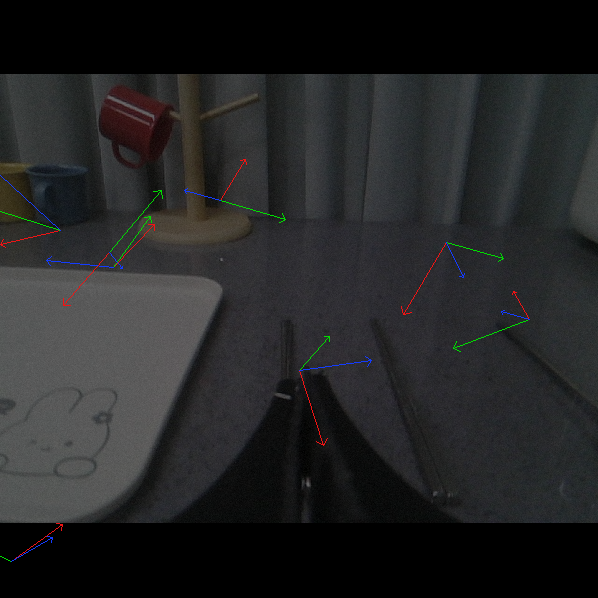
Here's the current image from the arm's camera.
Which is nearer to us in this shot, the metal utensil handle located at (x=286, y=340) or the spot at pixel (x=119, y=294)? metal utensil handle located at (x=286, y=340)
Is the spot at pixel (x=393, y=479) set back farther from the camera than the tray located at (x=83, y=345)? No
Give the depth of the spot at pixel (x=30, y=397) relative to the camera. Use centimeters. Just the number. 28.3
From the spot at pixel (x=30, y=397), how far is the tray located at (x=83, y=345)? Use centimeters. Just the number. 6.4
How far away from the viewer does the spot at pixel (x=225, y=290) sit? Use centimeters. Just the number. 44.5
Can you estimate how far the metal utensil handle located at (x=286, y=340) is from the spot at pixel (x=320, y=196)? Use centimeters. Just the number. 38.1
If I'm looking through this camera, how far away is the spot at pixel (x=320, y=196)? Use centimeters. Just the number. 69.1
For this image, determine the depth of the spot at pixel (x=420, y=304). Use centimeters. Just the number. 42.9
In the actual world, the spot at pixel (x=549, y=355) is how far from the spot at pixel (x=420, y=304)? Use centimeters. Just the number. 11.5
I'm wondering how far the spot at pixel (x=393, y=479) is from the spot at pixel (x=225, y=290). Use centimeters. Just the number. 38.4
